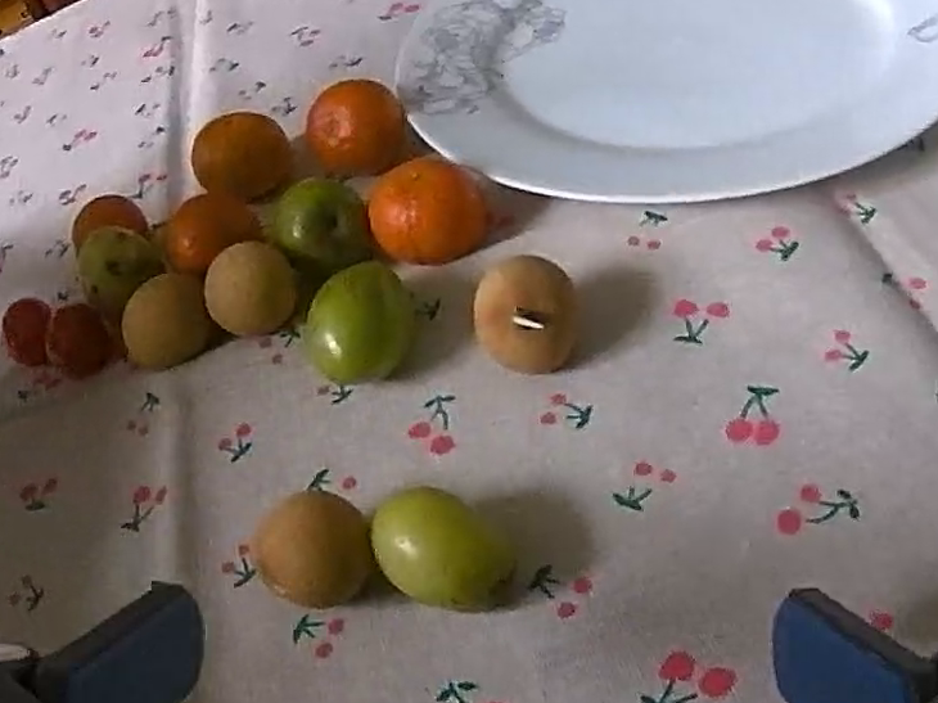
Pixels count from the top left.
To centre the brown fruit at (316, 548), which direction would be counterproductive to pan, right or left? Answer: right
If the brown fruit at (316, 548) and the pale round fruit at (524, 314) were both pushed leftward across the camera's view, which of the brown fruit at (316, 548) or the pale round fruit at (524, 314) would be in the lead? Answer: the brown fruit
